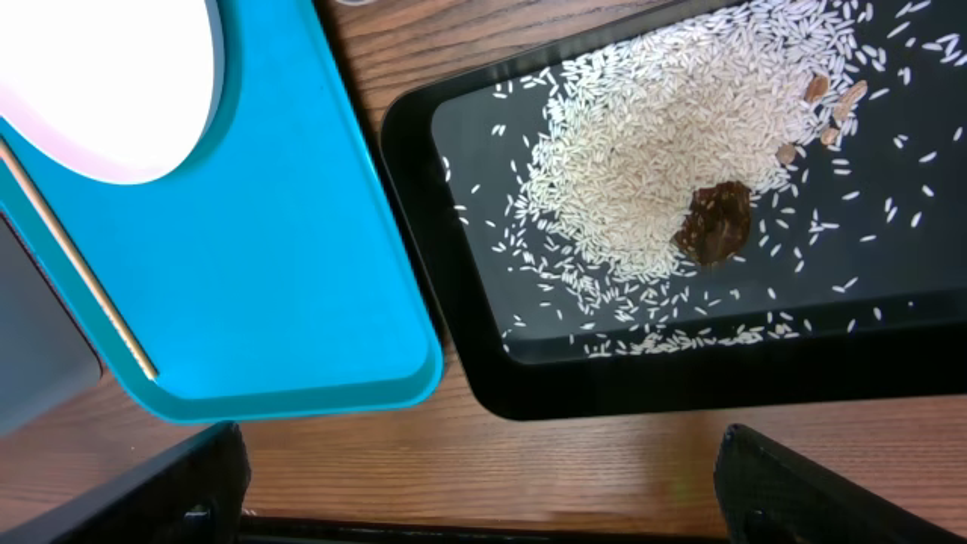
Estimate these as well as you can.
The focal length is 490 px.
Along the gripper's axis, how far is the black tray located at <895, 360> ahead of the jaws?
(A) 5 inches
(B) 3 inches
(A)
left or right of the gripper, the black tray located at <895, 360>?
(A) right
(B) left
(A)
